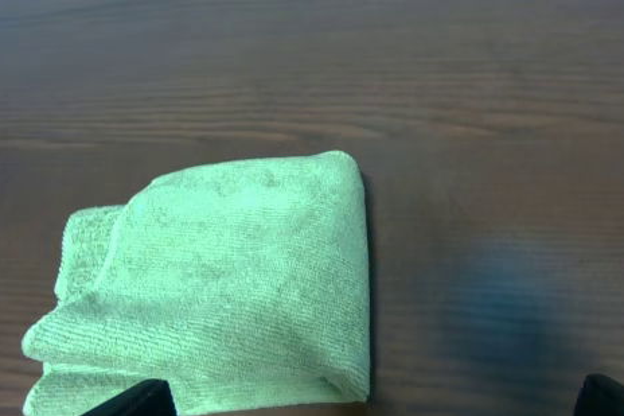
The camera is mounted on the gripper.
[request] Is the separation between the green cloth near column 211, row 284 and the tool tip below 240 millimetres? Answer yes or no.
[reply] yes
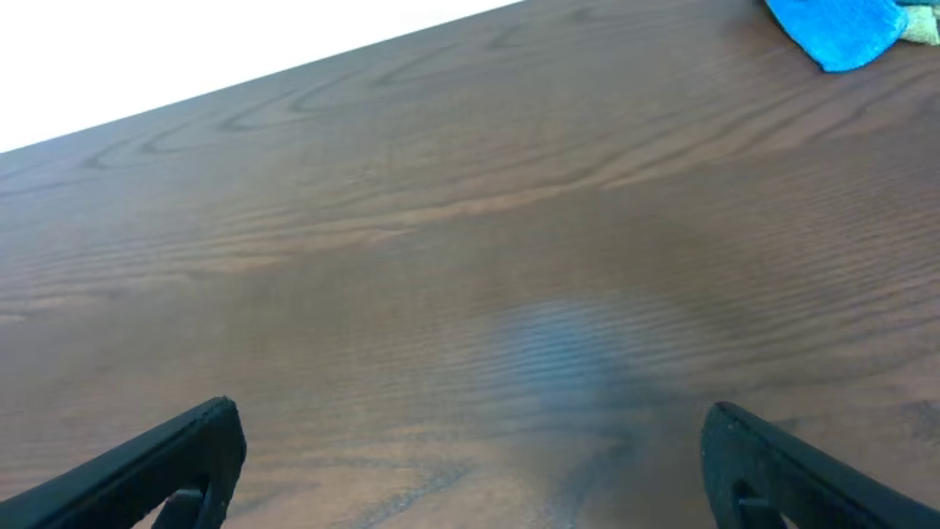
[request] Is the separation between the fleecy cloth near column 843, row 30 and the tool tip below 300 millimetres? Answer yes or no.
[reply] no
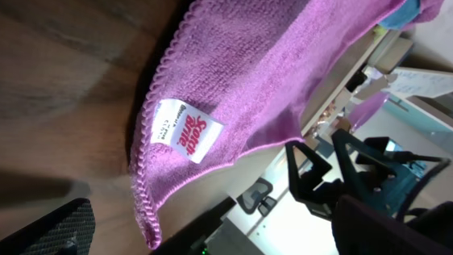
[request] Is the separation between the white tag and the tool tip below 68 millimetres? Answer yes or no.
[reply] yes
